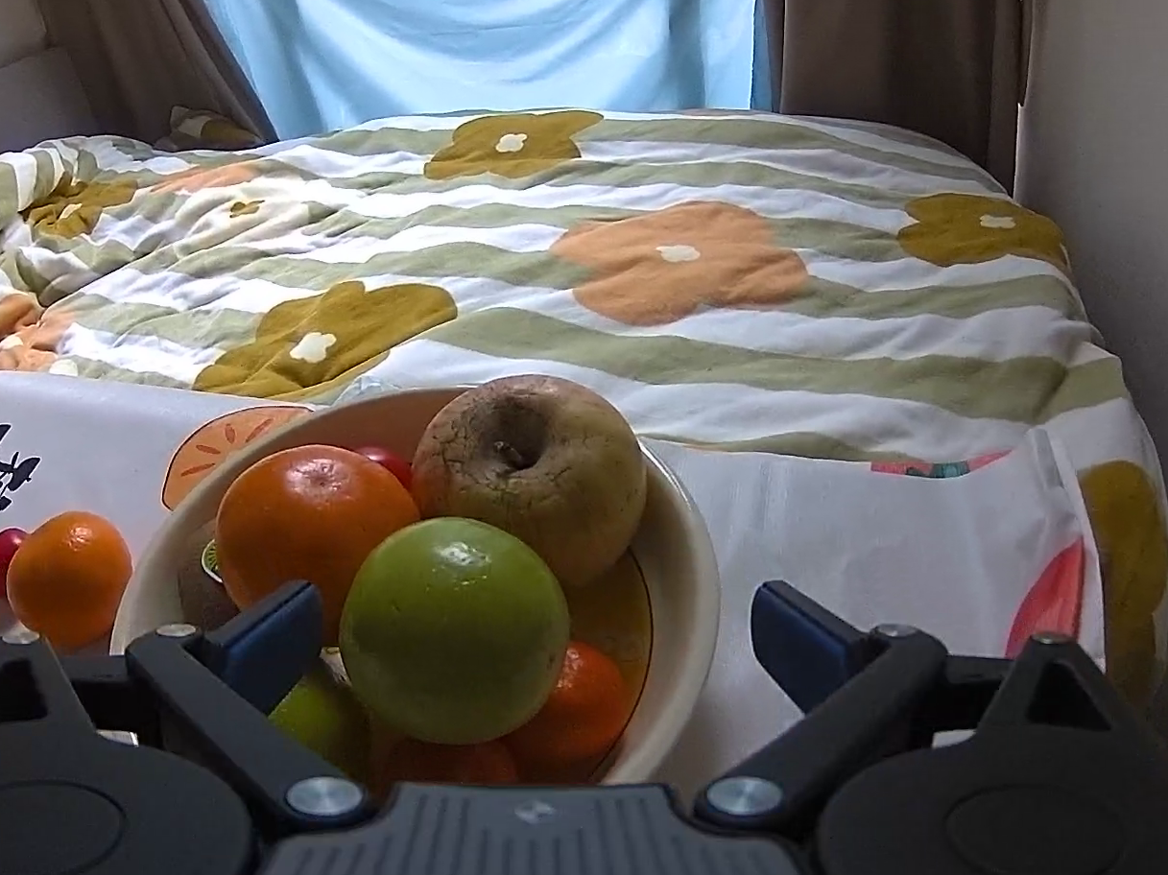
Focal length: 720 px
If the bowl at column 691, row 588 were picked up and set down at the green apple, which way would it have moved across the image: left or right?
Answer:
Left.
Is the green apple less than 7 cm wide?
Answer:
Yes.
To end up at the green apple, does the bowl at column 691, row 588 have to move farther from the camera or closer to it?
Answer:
Closer.
